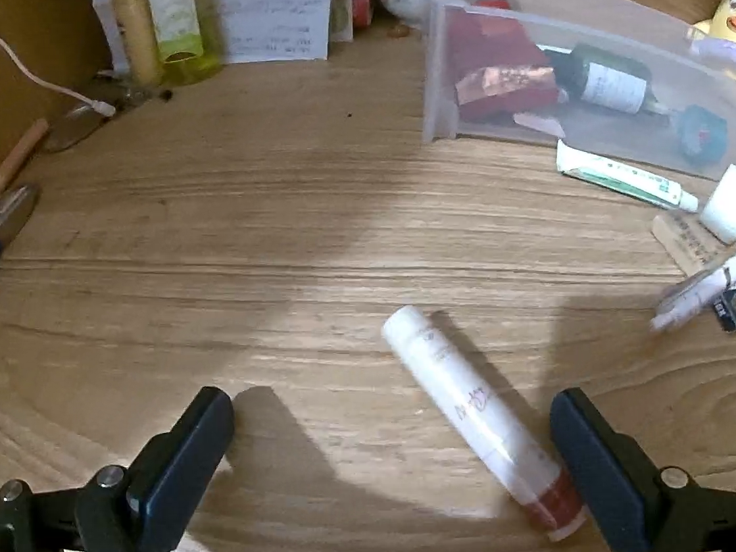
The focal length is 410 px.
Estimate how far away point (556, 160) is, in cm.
18.7
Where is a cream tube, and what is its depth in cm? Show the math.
Pixel: (466, 399)
Edge pixels: (464, 439), (505, 404)
Size in the image = √((505 - 464)² + (439 - 404)²) = 54 px
Actual size ≈ 1.5 cm
Distance from the camera = focal length · actual size / size in the image = 410 · 1.5 / 54 = 11.4 cm
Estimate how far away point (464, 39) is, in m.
0.155
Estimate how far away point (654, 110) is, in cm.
17.2
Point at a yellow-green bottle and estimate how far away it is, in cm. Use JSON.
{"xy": [188, 49], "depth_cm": 23.9}
